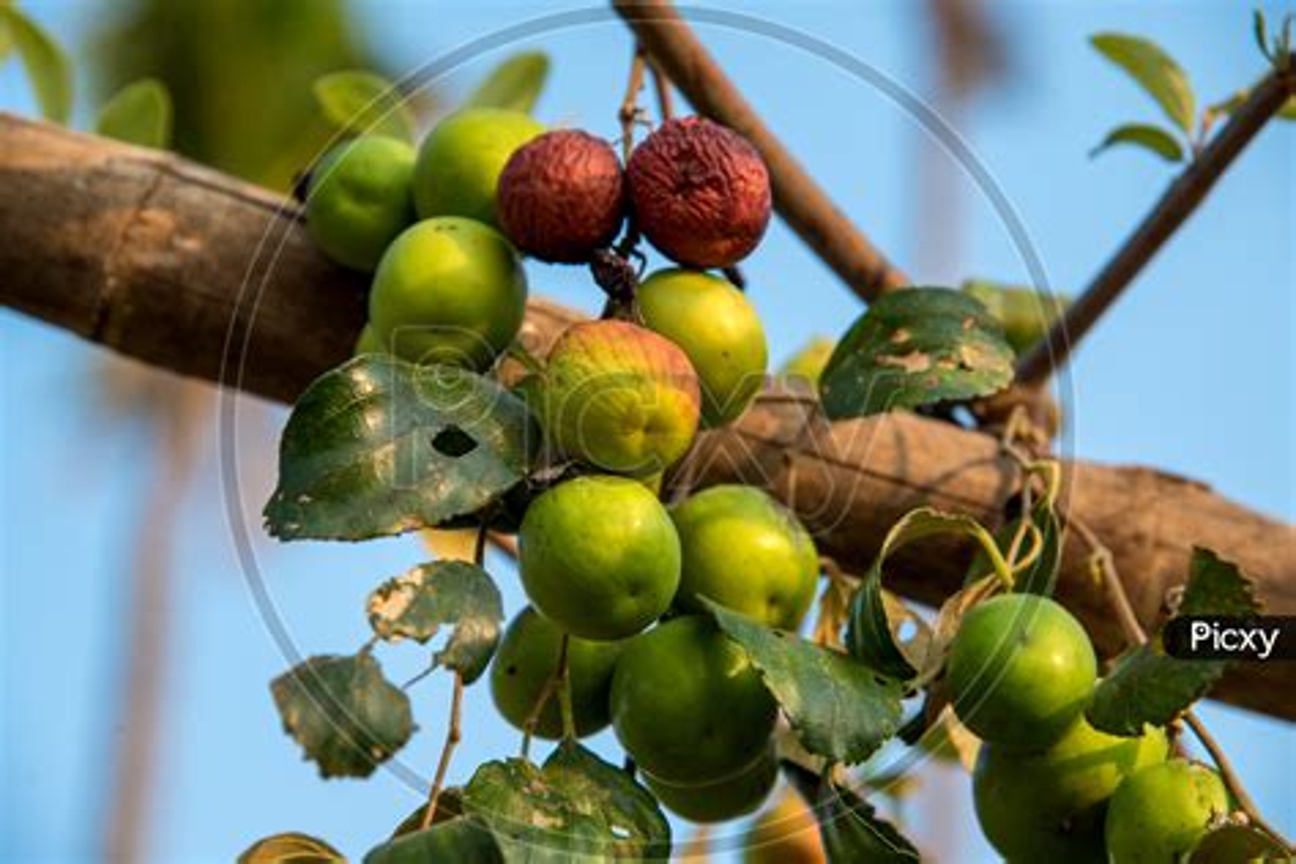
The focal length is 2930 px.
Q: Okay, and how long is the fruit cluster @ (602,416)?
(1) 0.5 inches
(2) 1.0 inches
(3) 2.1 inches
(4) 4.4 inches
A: (4)
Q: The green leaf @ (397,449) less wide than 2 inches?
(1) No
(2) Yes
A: (2)
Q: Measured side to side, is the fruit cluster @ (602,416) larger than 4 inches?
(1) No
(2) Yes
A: (1)
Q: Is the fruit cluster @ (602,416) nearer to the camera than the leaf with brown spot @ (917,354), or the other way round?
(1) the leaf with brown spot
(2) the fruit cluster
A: (2)
